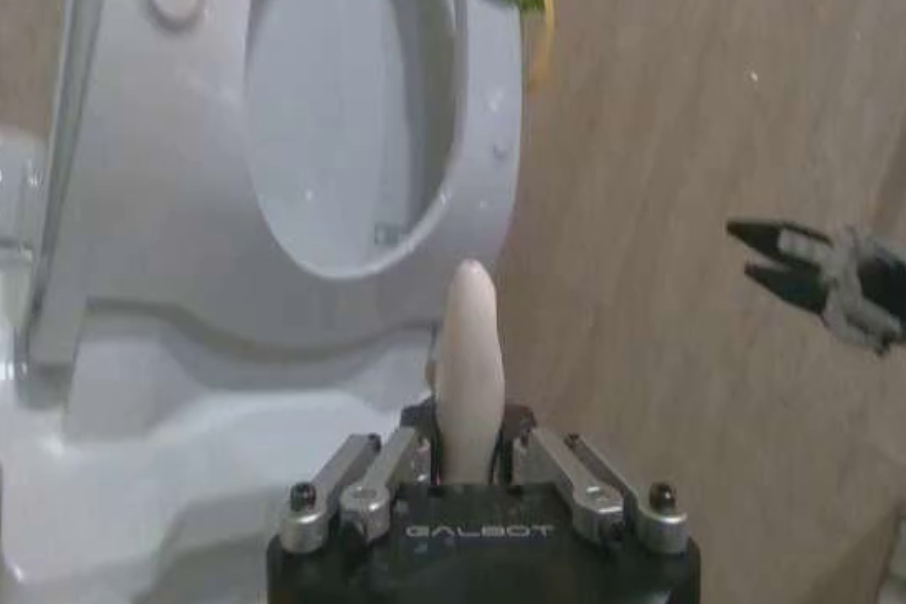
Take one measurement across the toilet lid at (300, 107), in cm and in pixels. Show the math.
True span ≈ 35.9 cm
Edges: (60, 107), (519, 107)
Span in the image = 519 − 60 = 459 px
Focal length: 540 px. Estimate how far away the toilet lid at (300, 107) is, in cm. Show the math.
Distance from the camera = focal length × true span / span in the image = 540 × 35.9 / 459 = 42.2 cm
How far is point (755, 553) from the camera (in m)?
0.621
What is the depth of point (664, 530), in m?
0.116
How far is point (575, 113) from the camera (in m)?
0.814
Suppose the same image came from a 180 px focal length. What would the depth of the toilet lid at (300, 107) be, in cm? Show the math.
Distance from the camera = focal length × true span / span in the image = 180 × 35.9 / 459 = 14.1 cm
